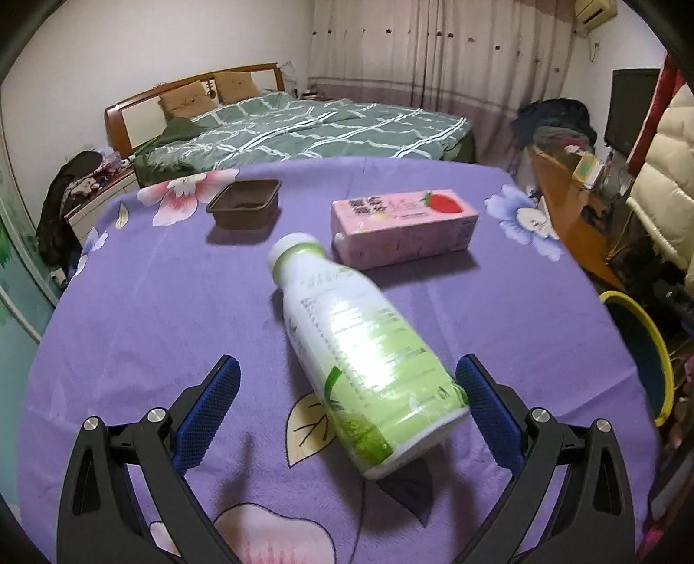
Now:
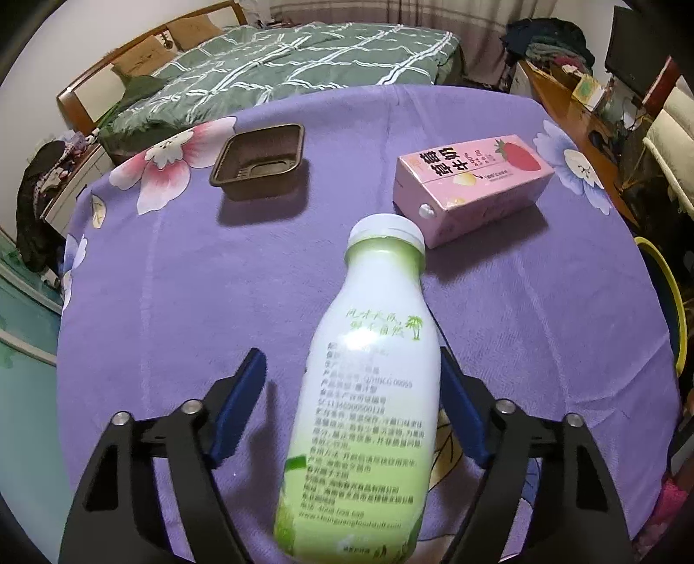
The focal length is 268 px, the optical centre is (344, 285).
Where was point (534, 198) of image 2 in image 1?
[461, 240]
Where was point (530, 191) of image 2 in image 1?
[450, 231]
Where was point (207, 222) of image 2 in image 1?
[199, 240]
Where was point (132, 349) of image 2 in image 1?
[117, 310]
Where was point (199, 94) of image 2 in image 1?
[228, 150]
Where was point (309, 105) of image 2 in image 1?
[293, 167]
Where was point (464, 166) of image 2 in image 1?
[383, 208]
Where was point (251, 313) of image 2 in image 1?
[206, 298]
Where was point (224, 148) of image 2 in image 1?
[223, 189]
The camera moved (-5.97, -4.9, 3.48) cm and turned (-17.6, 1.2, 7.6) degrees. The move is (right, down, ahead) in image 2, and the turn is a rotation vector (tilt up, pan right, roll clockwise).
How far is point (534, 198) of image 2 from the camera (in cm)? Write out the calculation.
Same point in image 1: (461, 240)
Lens distortion: too large to triangulate
Depth by eye ≈ 16.3 cm
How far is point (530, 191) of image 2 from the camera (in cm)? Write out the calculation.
Same point in image 1: (450, 231)
Lens distortion: too large to triangulate
Depth by eye ≈ 14.8 cm
